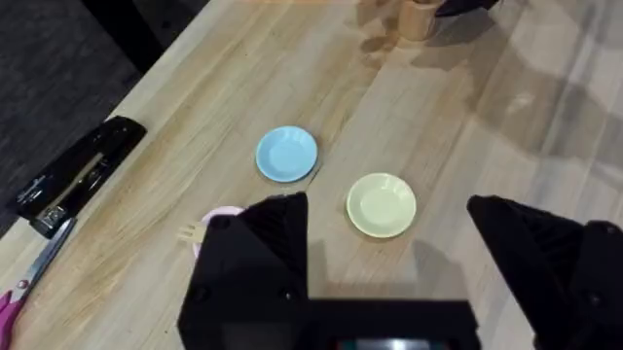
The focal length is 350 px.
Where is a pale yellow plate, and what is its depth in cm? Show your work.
Pixel: (383, 204)
Edges: (346, 205), (416, 205)
Span in the image = 416 - 346 = 70 px
Real span: about 8.1 cm
Depth = focal length * real span / span in the image = 350 * 8.1 / 70 = 40.5 cm
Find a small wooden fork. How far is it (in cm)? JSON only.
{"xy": [189, 231], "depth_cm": 43.6}
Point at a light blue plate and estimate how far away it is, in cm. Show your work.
Pixel: (286, 155)
Edges: (255, 154), (317, 154)
Span in the image = 317 - 255 = 62 px
Real span: about 8.0 cm
Depth = focal length * real span / span in the image = 350 * 8.0 / 62 = 45.2 cm
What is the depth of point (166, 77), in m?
0.539
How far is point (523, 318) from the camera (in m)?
0.361
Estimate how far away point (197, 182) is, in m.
0.462
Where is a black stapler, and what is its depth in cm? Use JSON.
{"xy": [83, 175], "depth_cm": 45.4}
